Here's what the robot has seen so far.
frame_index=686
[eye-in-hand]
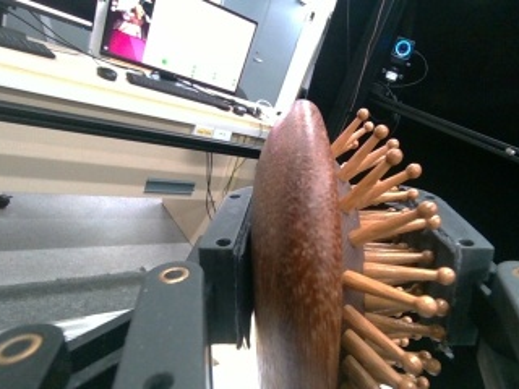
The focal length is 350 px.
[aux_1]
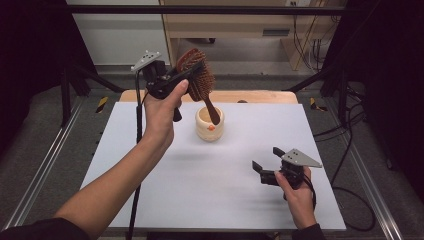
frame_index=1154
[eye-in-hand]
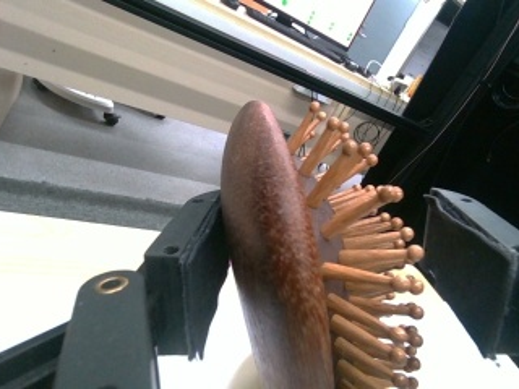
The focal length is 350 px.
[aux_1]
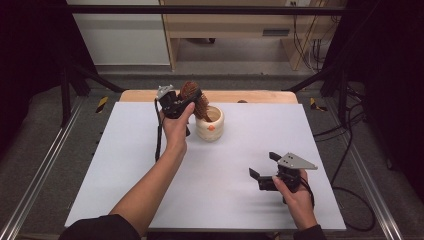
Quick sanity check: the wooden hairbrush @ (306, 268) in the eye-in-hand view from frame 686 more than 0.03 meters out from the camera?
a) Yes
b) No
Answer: a)
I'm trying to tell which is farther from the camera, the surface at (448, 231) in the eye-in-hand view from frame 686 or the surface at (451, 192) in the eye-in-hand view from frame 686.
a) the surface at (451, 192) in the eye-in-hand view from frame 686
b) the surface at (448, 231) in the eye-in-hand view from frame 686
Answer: a)
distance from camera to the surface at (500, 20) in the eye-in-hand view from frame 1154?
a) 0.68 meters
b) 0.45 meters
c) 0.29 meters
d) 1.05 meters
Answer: d)
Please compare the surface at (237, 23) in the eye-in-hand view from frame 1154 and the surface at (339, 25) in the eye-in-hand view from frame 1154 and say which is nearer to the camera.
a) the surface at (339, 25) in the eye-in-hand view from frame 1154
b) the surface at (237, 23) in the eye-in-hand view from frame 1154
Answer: b)
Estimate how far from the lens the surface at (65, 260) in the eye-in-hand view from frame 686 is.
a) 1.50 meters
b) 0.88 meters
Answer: a)
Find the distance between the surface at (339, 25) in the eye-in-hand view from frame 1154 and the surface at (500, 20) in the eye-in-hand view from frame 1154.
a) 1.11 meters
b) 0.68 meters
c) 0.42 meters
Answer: b)
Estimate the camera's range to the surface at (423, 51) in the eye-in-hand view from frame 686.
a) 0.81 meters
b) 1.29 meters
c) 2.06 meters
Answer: b)
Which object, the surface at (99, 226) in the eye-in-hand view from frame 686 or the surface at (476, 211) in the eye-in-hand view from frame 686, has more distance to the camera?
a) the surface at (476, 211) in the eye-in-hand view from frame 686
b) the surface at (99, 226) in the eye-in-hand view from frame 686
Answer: b)
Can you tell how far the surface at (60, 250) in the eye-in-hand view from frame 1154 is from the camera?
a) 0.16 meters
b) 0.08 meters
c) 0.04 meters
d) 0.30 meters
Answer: d)
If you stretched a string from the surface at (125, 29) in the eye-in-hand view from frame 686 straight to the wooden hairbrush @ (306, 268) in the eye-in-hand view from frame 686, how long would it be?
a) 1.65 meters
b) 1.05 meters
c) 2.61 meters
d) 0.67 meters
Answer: a)
